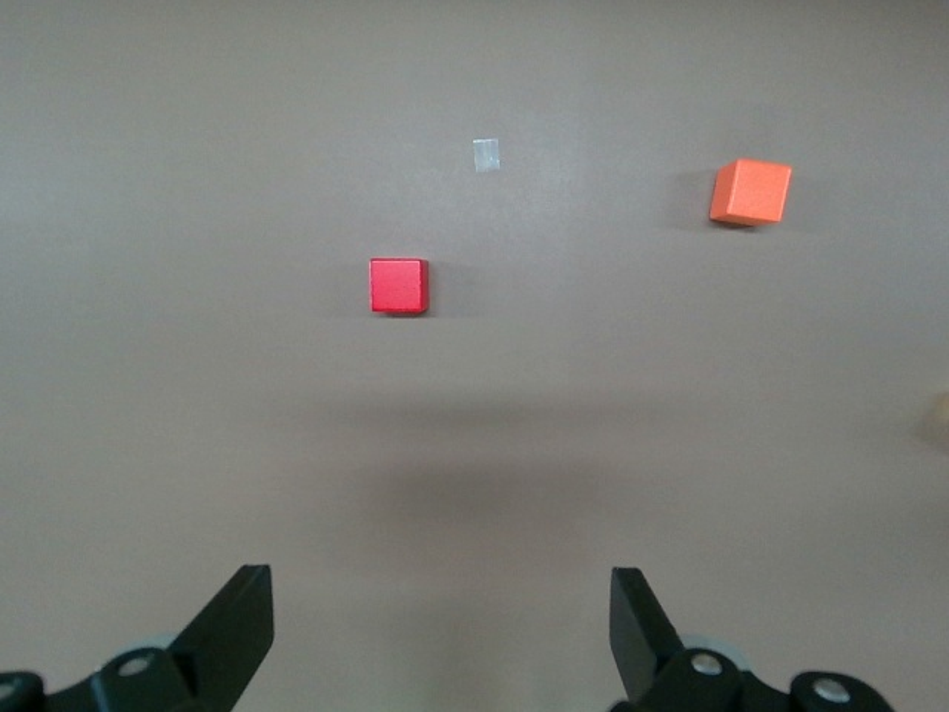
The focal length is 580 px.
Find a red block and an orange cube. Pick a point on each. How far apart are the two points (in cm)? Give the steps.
Red block: pixel (396, 278), depth ≈ 53.2 cm
Orange cube: pixel (749, 193), depth ≈ 51.9 cm
Offset across the image ≈ 33.1 cm
Depth offset = 53.2 − 51.9 = 1.3 cm
Distance = √(offset across the image² + depth offset²) = √(33.1² + 1.3²) = 33.1 cm
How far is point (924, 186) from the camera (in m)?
0.547
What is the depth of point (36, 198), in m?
0.575
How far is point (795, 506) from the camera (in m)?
0.609
